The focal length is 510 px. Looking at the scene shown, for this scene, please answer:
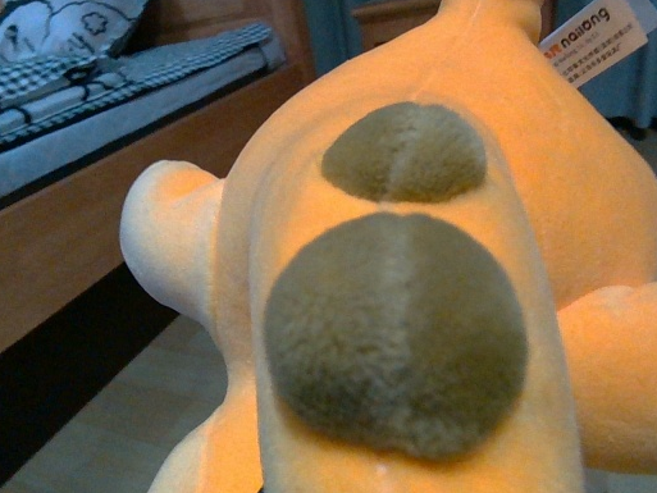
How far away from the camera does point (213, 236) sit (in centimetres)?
12.6

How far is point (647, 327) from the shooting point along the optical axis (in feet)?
0.317

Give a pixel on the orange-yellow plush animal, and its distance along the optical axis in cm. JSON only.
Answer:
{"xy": [436, 246], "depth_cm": 6.6}

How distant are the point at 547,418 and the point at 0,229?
0.825 metres

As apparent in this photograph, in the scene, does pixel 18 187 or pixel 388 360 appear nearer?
pixel 388 360

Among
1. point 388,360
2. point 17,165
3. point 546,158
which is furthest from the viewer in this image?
point 17,165

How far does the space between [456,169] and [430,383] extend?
28 millimetres

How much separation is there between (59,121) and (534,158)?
85.0 cm

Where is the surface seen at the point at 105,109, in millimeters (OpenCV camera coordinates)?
(-366, -226, 834)

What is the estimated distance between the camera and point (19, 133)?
759 millimetres

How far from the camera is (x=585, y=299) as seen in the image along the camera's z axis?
0.105m

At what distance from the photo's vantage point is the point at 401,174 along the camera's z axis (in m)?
0.067

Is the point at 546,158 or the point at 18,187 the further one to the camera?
the point at 18,187

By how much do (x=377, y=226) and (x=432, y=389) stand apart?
0.022 m

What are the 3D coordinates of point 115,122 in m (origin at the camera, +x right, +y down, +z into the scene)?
(-0.351, -0.205, 0.839)

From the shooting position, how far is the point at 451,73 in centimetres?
12.5

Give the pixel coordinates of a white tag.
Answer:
(596, 30)

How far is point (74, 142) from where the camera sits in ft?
2.629

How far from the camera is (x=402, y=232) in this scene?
0.218ft
